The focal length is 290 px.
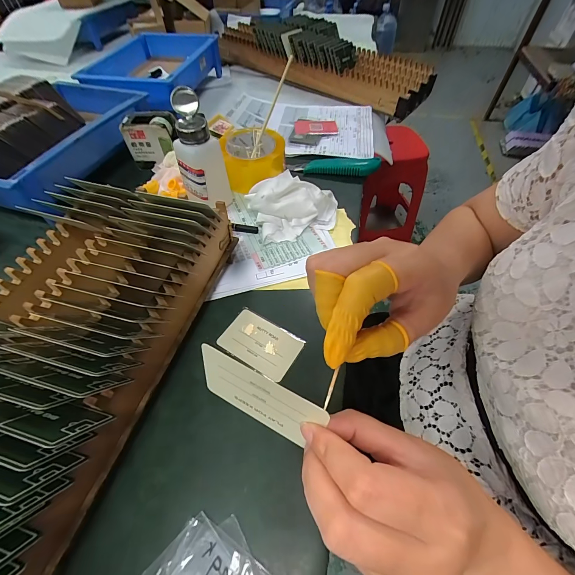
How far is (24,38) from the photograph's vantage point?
32.16 inches

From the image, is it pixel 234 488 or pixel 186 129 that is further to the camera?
pixel 186 129

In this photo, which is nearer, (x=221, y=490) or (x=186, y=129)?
(x=221, y=490)

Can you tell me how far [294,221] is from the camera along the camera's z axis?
42.7 cm

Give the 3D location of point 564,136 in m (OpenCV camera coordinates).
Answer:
(0.212, -0.115, 0.224)

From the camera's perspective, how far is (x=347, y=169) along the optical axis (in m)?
0.497

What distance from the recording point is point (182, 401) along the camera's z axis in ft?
0.953

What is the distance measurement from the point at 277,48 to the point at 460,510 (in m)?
0.811

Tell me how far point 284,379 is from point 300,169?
380 millimetres

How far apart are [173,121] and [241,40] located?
1.191 feet

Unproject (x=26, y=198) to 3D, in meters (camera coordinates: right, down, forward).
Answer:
(-0.342, -0.117, 0.384)

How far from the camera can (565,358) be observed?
212 mm

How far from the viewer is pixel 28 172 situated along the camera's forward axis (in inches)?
14.72

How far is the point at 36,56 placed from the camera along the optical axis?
0.813 m

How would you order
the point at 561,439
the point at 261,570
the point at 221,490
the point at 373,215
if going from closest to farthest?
the point at 561,439
the point at 261,570
the point at 221,490
the point at 373,215

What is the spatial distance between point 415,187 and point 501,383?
3.819 feet

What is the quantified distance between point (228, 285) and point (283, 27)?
677 millimetres

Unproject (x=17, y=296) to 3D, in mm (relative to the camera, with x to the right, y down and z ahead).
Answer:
(-268, 9, 291)

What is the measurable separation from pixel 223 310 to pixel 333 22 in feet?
2.663

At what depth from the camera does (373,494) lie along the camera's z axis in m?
0.121

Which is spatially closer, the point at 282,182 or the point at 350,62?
the point at 282,182

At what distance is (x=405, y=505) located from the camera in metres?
0.121

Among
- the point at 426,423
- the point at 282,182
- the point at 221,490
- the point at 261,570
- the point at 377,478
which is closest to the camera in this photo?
the point at 377,478
